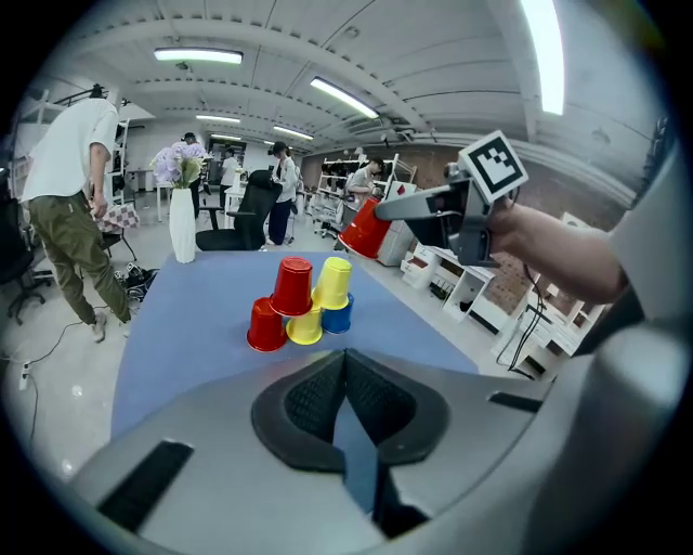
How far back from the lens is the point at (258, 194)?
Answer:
Depth: 1.40 meters.
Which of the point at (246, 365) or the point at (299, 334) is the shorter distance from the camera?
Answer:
Pretty sure it's the point at (246, 365).
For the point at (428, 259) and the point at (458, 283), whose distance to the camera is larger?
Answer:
The point at (428, 259) lies farther out.
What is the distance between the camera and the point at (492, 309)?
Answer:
The point at (492, 309) sits about 1.94 meters away.
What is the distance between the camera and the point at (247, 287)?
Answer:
I'd estimate 0.38 meters.
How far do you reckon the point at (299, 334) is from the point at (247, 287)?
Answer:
Best guess: 0.20 meters.
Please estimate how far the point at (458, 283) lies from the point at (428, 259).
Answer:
That's roughly 0.57 meters.
